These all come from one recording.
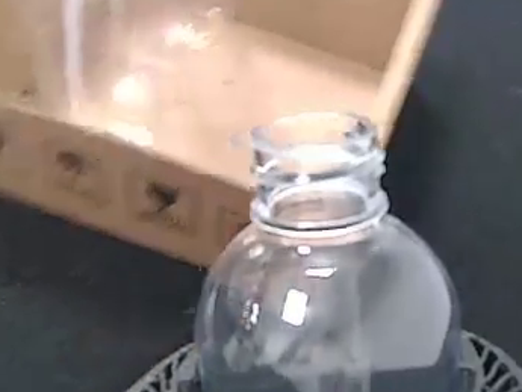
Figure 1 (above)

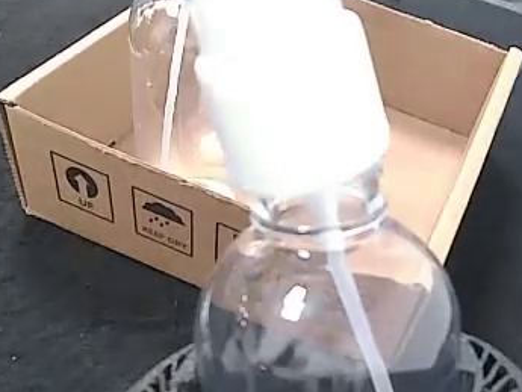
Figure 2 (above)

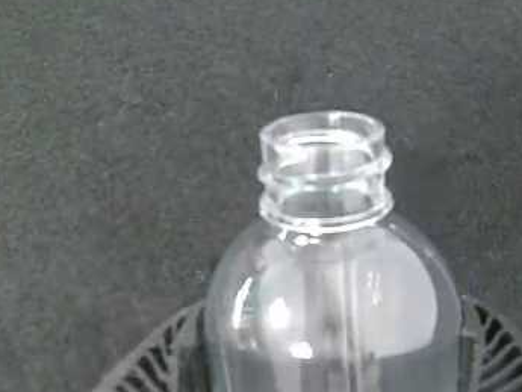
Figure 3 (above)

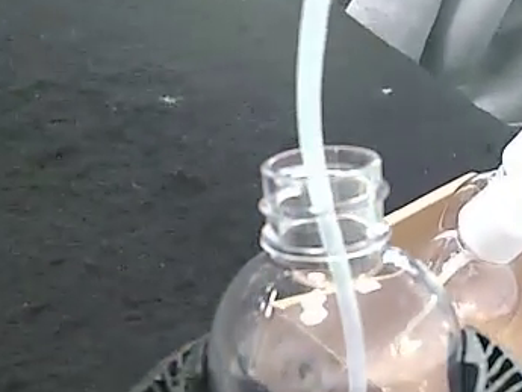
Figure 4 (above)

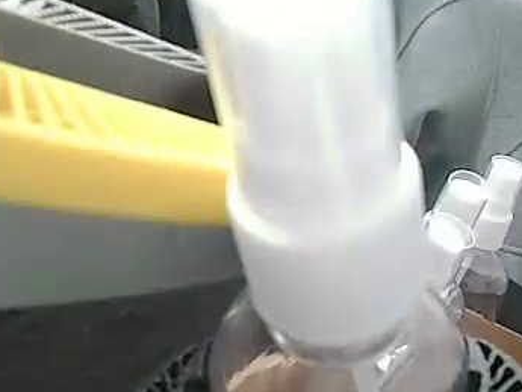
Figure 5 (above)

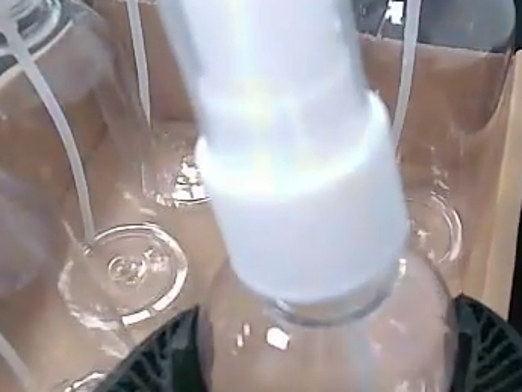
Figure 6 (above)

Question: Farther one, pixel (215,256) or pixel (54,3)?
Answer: That would be pixel (215,256).

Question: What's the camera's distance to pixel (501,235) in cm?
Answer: Around 15.4 cm.

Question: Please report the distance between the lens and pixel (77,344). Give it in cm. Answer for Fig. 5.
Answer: Looks like 35.9 cm.

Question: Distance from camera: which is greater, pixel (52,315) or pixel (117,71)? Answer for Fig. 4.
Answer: The more distant is pixel (117,71).

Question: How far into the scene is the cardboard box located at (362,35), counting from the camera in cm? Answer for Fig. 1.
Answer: The camera is 32.7 cm from the cardboard box located at (362,35).

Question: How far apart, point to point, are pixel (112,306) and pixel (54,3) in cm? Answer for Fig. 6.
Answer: Best guess: 9.8 cm.

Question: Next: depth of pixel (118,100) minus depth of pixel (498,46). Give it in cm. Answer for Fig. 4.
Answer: About -21.9 cm.

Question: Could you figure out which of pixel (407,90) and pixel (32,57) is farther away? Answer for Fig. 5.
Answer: Pixel (407,90) is the more distant one.

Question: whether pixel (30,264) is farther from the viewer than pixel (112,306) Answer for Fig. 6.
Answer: no

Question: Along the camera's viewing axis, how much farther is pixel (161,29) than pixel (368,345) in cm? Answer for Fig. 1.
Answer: The gap is 21.4 cm.

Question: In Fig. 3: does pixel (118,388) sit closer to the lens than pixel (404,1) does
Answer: yes

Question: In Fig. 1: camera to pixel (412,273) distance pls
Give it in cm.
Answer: 10.3 cm.

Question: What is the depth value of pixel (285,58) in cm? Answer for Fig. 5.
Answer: Around 7.2 cm.

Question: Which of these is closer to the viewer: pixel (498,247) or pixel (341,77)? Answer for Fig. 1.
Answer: Pixel (498,247), it seems.

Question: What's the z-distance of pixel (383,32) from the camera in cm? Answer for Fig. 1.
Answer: Maybe 32.3 cm.

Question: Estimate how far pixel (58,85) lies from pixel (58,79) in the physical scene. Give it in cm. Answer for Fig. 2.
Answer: Just about 0.2 cm.

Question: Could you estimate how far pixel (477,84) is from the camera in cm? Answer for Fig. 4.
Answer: Somewhere near 64.0 cm.

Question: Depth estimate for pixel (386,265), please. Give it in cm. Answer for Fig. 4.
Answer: About 11.1 cm from the camera.

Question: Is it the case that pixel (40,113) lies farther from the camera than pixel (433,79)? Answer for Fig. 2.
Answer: no

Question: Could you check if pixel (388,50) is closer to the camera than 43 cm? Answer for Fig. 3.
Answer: yes

